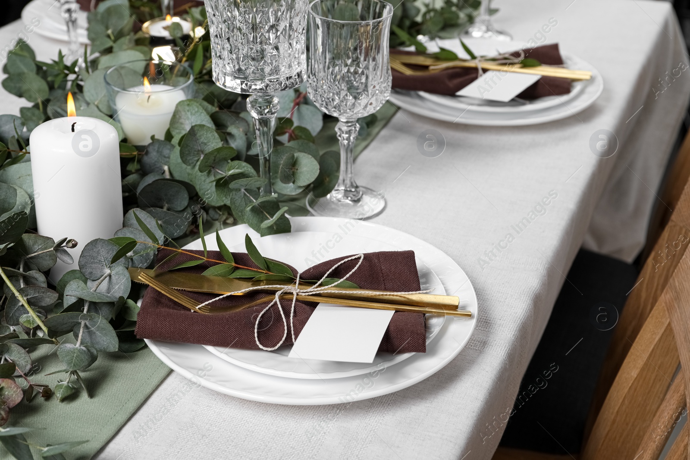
The maximum extent of the gold fork near (302, 298) is roughly 23.7 cm.
From one end to the other, the gold knife near (242, 284) is roughly 23.6 cm.
Looking through the camera, the gold knife near (242, 284) is about 73.9 cm away.
Measured end to end, the white charger plate near (348, 386) is approximately 20.6 cm.
As far as I can tell, the white charger plate near (348, 386) is 67.0 cm from the camera.
The physical length of the brown napkin near (272, 324) comes to roughly 19.3 cm.
